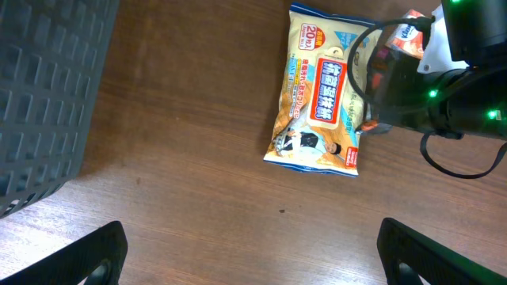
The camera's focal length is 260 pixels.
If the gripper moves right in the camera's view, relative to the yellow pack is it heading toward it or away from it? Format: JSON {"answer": "toward it"}
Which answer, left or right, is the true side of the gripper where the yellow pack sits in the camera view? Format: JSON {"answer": "right"}
